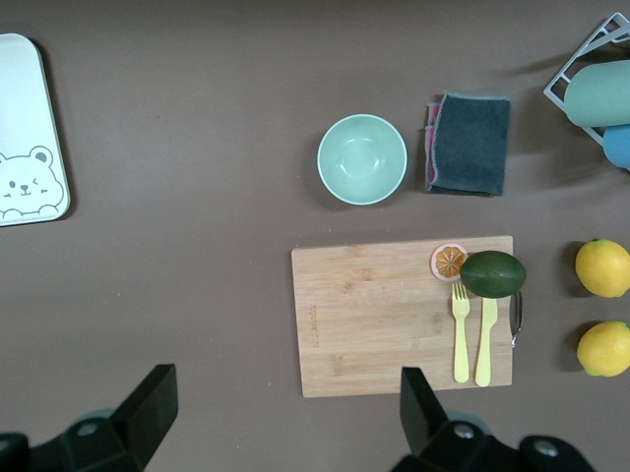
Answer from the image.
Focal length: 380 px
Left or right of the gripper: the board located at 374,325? right
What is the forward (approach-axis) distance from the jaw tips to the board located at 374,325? 0.403 m
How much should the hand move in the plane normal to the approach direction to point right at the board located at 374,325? 0.102 m right and 0.122 m down
